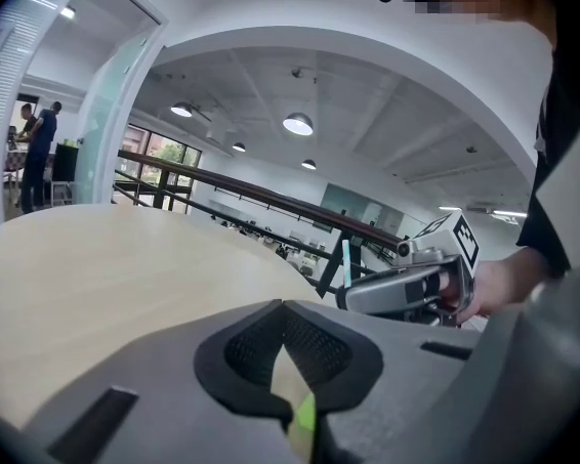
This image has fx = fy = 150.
**Which of the spot at pixel (201, 270) and the spot at pixel (391, 133) is at the greater distance from the camera?**
the spot at pixel (391, 133)

**Say the depth of the spot at pixel (312, 111). [m]**
about 3.46 m

**Camera-to-spot at pixel (389, 179) range? [m]**
about 5.59 m

**What is the depth value of the spot at pixel (295, 178)? [m]**
about 6.16 m

**How far does the camera sit from the spot at pixel (326, 271)? [m]**
about 0.83 m

**How far does the camera sit from the spot at pixel (162, 272)? [m]**
about 0.28 m

